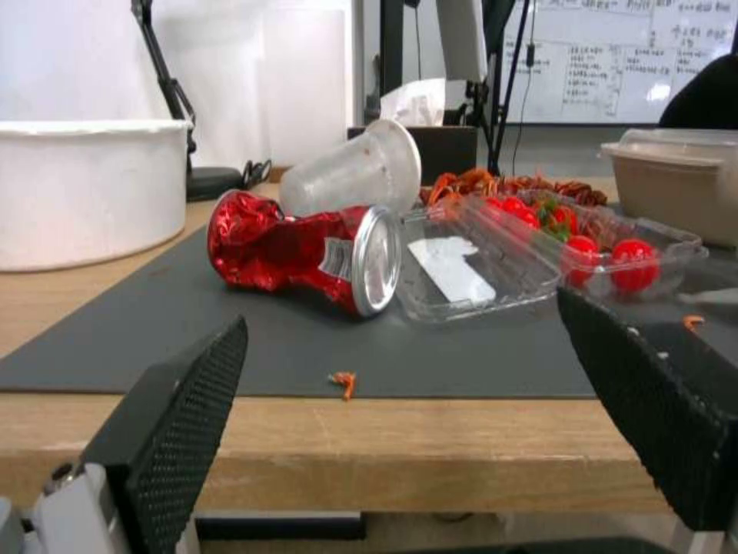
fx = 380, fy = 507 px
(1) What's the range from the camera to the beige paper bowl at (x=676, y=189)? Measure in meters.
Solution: 0.360 m
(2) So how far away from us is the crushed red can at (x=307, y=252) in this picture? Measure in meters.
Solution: 0.249 m
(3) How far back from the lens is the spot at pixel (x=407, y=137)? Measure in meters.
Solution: 0.409 m
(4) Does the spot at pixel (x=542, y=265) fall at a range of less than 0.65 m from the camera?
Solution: yes
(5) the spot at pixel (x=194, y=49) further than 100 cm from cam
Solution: no
